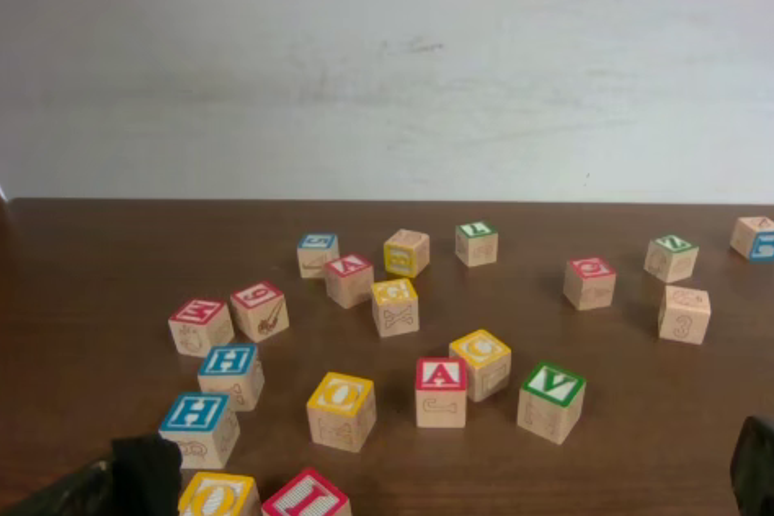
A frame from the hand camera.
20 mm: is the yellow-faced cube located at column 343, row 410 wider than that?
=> Yes.
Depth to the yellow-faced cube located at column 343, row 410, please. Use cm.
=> Roughly 29.3 cm.
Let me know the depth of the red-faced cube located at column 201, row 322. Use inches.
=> It's about 14.5 in away.
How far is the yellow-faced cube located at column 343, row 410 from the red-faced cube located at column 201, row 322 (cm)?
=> 14.2 cm
